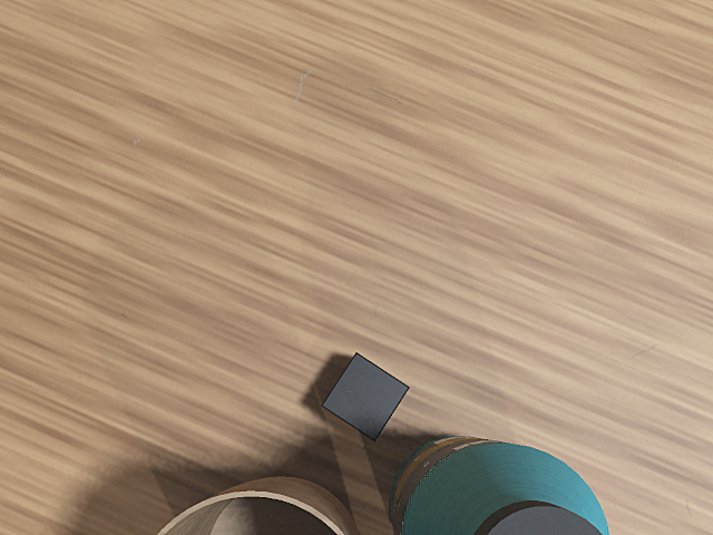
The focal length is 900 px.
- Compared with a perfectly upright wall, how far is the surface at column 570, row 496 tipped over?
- 23°
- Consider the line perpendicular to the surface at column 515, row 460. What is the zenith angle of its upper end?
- 67°
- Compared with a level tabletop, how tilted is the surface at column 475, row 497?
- 67°
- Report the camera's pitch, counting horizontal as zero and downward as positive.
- 80°
